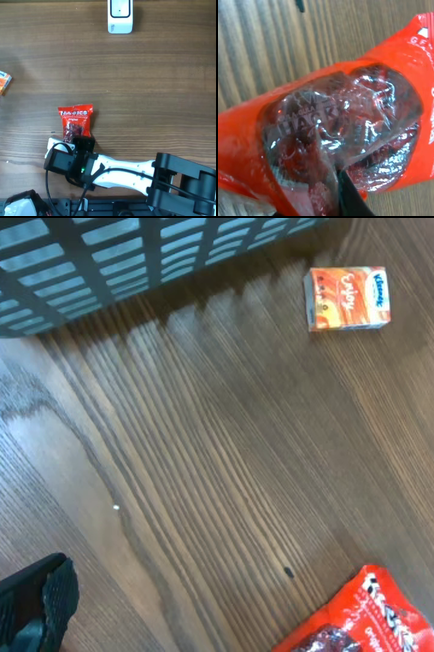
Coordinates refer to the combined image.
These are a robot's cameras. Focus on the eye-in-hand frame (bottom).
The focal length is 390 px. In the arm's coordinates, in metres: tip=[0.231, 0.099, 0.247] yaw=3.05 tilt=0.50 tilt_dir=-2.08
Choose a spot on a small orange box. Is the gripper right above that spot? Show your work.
Small orange box: pixel (345, 300)
Where the gripper would land: (206, 473)
Gap right in the picture ≈ 0.118 m
Gap up in the picture ≈ 0.155 m
Picture right, in the arm's axes = (cos(yaw), sin(yaw)) = (cos(3.05), sin(3.05)) = (-0.996, 0.091)
Picture up, in the arm's axes = (-sin(yaw), cos(yaw)) = (-0.091, -0.996)
Move = gap right · picture right + gap up · picture up = 0.118 · (-0.996, 0.091) + 0.155 · (-0.091, -0.996) = (-0.132, -0.144) m
Goal = tip + move = (0.231, 0.099) + (-0.132, -0.144) = (0.099, -0.045) m
Length of the move = √((-0.132)² + (-0.144)²) = 0.195 m
Lined up (within 0.02 m)? 0.195 ≥ 0.02, so no
